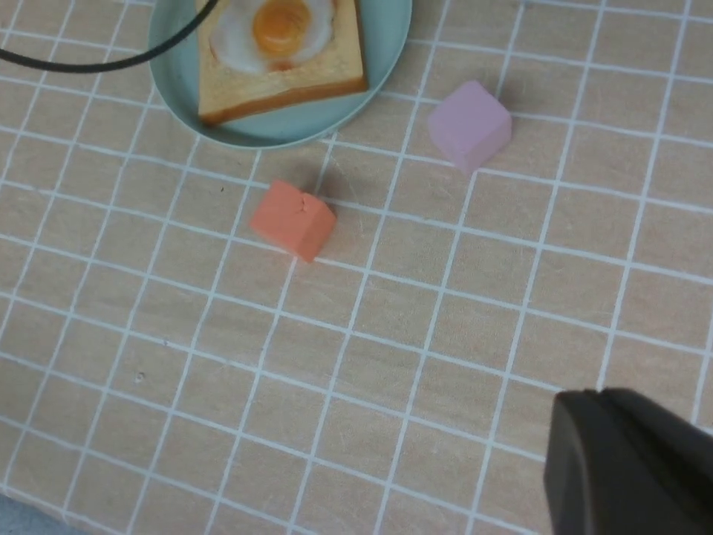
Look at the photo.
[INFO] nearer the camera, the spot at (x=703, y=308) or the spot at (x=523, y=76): The spot at (x=703, y=308).
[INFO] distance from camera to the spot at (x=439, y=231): 417 mm.
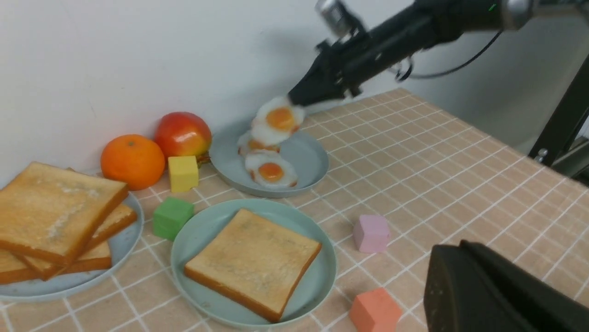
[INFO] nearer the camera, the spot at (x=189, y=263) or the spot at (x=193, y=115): The spot at (x=189, y=263).
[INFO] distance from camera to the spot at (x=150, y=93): 571 mm.
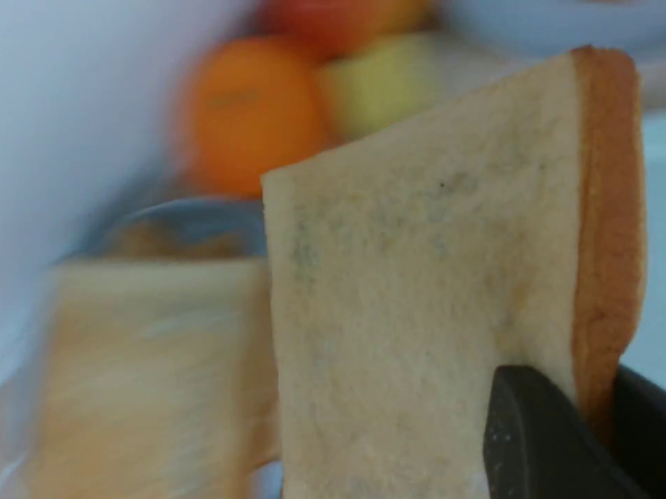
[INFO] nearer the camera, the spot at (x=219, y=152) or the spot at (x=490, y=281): The spot at (x=490, y=281).
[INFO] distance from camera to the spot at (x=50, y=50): 274 mm.
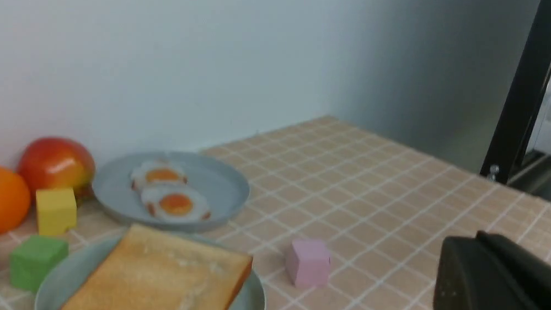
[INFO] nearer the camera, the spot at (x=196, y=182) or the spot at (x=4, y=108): The spot at (x=4, y=108).
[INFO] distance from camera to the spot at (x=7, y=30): 496 mm.
